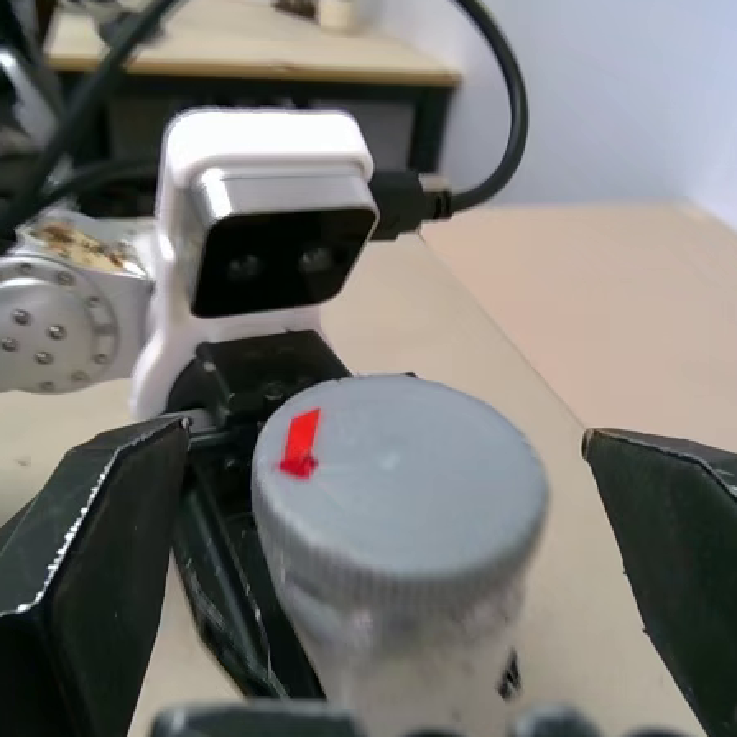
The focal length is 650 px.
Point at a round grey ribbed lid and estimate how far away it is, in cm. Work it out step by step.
Location: (421, 502)
Edge pixels: (253, 481), (546, 498)
Apparent size = sqrt((546 - 253)^2 + (498 - 481)^2) = 293 px
Actual size ≈ 4.5 cm
Depth = focal length * actual size / apparent size = 650 * 4.5 / 293 = 10.0 cm
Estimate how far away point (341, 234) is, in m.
0.15
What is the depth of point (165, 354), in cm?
17.1
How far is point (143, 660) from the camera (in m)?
0.08
